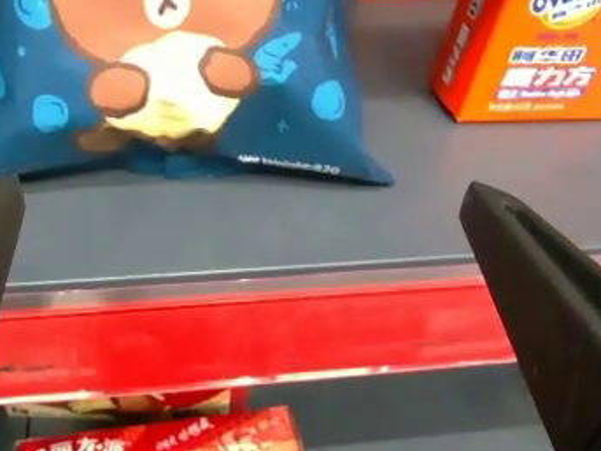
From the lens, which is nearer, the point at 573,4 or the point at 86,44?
the point at 86,44

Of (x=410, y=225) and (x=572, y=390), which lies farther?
(x=410, y=225)

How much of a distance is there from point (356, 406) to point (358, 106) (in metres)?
0.496

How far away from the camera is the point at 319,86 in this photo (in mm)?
232

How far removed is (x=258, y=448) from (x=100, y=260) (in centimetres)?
35.2

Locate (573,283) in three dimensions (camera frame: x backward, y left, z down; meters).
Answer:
(-0.101, -0.043, 0.009)

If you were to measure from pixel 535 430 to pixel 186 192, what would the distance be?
23.53 inches

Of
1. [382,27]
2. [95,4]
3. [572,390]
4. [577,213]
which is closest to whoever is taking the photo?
[572,390]

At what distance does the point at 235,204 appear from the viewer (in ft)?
0.818

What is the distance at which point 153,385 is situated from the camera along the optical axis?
232 mm

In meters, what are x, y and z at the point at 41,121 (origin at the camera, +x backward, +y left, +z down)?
(-0.209, 0.100, -0.040)

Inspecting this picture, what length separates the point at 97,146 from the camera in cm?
22.2

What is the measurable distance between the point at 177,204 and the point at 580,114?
0.730 feet

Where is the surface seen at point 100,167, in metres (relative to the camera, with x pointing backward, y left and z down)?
(-0.251, 0.091, -0.026)

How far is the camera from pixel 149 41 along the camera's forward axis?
207 mm

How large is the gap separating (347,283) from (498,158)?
0.379ft

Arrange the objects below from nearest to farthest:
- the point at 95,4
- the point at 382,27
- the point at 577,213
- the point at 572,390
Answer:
1. the point at 572,390
2. the point at 95,4
3. the point at 577,213
4. the point at 382,27

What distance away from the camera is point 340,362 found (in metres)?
0.247

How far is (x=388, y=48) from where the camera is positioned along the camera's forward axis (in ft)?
1.231

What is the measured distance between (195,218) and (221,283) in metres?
0.036

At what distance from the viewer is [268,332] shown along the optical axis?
23.2 centimetres

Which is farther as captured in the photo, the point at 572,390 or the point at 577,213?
the point at 577,213

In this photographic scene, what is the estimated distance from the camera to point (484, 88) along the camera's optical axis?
1.004 feet
